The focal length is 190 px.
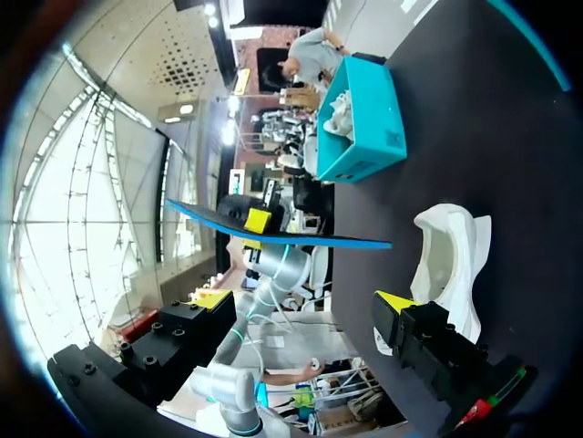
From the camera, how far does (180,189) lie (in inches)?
220.62

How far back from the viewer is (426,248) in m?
0.241

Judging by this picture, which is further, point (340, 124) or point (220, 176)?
point (220, 176)

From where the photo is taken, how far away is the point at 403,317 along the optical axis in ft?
0.234

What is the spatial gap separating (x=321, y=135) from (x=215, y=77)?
6787mm

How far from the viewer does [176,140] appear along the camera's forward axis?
4.977 m

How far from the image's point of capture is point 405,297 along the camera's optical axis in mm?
386

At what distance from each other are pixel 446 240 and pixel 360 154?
27.5cm

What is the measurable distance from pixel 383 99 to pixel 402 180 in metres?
0.210

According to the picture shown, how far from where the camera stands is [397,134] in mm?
380

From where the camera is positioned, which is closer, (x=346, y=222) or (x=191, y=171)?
(x=346, y=222)

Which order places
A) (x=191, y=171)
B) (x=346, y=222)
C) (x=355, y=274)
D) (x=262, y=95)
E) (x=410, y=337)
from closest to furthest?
(x=410, y=337), (x=355, y=274), (x=346, y=222), (x=262, y=95), (x=191, y=171)

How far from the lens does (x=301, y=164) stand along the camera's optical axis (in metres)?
4.781

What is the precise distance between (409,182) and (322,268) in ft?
4.027

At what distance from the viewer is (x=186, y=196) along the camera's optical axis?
5850mm

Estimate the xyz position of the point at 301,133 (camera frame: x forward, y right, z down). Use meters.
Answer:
(4.758, -0.062, -2.440)

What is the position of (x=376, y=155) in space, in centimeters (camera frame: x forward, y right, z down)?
(40.3, 16.8, -16.0)
